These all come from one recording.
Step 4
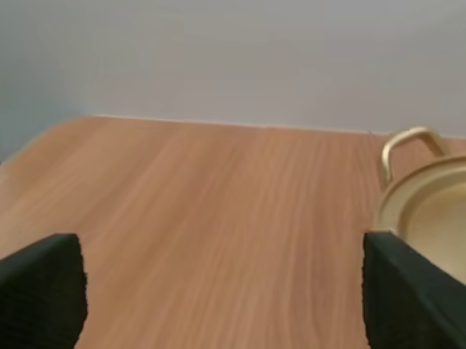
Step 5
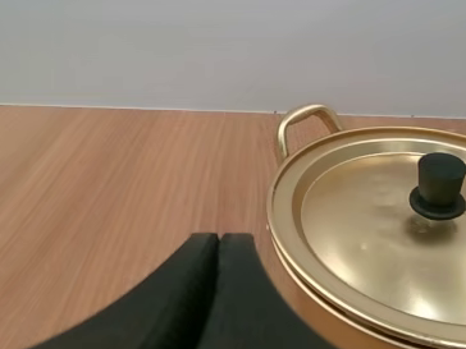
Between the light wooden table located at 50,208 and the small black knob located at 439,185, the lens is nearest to the small black knob.
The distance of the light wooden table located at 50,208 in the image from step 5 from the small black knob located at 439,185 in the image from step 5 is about 27.6 centimetres.
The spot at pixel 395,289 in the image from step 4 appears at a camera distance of 9.4 centimetres.
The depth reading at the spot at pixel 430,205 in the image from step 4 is 26.9 centimetres.
